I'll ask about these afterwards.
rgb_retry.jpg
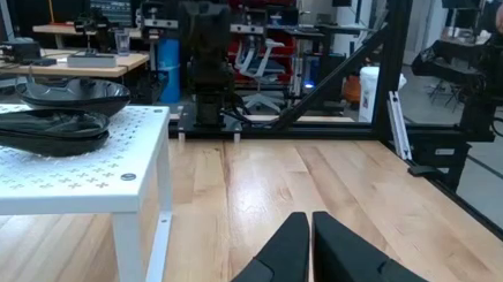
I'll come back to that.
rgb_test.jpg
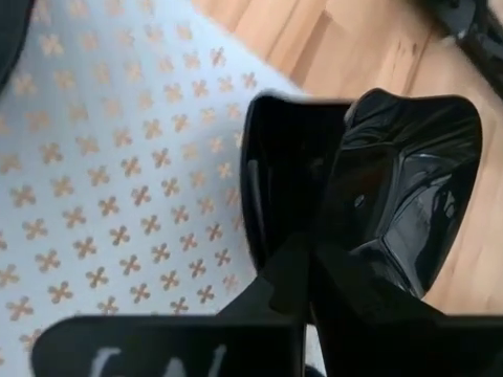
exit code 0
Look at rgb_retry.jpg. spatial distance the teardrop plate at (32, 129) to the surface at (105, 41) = 277 cm
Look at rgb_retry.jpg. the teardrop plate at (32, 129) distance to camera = 27 cm
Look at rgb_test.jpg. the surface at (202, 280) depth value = 14 cm
